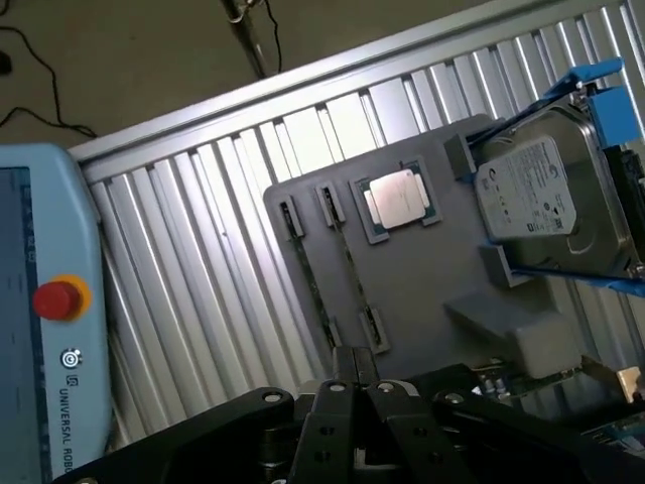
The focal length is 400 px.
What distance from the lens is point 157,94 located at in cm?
115.7

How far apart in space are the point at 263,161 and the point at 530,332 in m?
0.246

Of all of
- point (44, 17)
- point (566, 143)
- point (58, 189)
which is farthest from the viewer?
point (44, 17)

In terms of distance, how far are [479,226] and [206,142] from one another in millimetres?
249

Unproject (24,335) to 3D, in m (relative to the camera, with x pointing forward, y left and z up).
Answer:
(0.317, 0.240, -0.072)

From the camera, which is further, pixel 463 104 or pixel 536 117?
pixel 463 104

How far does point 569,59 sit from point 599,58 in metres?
0.026

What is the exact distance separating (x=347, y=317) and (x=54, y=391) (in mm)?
245

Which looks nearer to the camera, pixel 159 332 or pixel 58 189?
pixel 58 189

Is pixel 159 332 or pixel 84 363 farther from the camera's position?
pixel 159 332

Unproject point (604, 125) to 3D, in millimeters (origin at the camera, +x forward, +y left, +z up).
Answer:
(185, -133, 57)

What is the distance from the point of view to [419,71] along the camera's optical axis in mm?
347

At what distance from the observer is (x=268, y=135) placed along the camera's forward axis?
34.8 cm

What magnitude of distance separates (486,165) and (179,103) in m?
1.074

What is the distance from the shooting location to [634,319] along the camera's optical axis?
1.145 ft

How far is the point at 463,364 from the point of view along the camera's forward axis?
31.1 cm

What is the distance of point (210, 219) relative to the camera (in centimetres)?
35.0

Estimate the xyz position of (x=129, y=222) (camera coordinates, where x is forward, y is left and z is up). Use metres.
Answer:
(0.349, 0.170, 0.021)

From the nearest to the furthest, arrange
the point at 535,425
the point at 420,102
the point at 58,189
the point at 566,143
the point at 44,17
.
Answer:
the point at 535,425, the point at 566,143, the point at 58,189, the point at 420,102, the point at 44,17

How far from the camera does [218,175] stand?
0.349m

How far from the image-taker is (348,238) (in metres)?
0.341

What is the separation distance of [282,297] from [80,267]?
0.538ft

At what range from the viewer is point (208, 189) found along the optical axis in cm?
35.0
